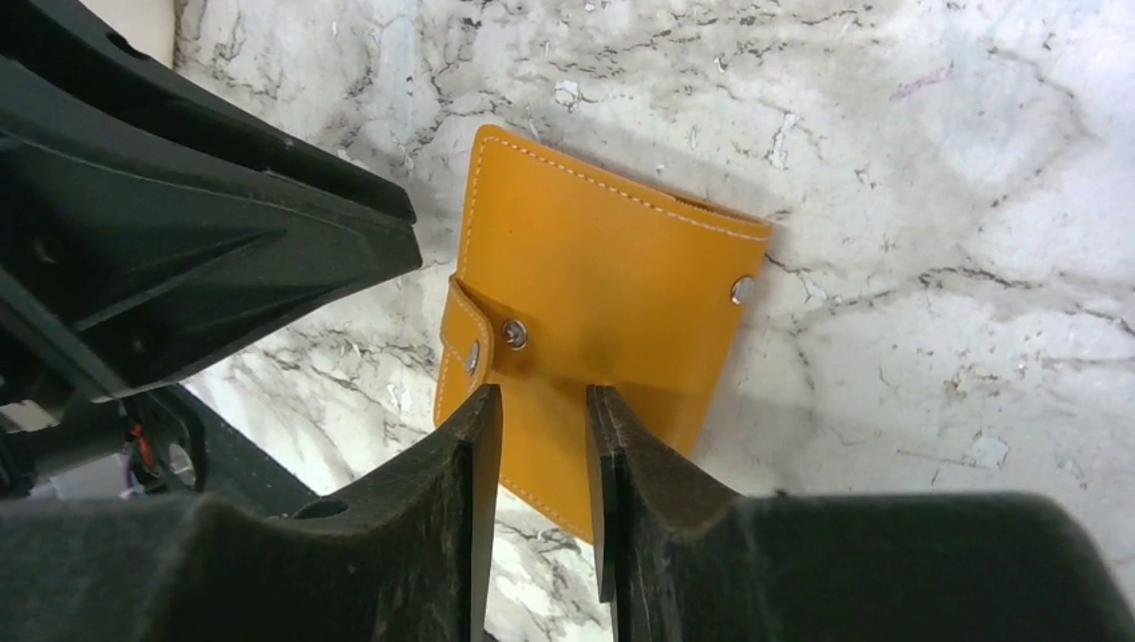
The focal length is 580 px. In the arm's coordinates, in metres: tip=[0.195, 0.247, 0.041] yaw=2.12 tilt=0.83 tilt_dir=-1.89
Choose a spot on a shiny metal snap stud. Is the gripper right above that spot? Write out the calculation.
Shiny metal snap stud: pixel (514, 328)
Where the gripper would land: (566, 384)
Gap right in the image ≈ -0.016 m
Gap up in the image ≈ 0.014 m
Image right, in the arm's axes = (cos(yaw), sin(yaw)) = (cos(2.12), sin(2.12)) = (-0.522, 0.853)
Image up, in the arm's axes = (-sin(yaw), cos(yaw)) = (-0.853, -0.522)
Move = gap right × image right + gap up × image up = -0.016 × (-0.522, 0.853) + 0.014 × (-0.853, -0.522) = (-0.004, -0.021) m
Target = tip + move = (0.195, 0.247) + (-0.004, -0.021) = (0.191, 0.226) m
Length of the move = √((-0.004)² + (-0.021)²) = 0.021 m
Lined up (within 0.02 m)? 0.021 ≥ 0.02, so no
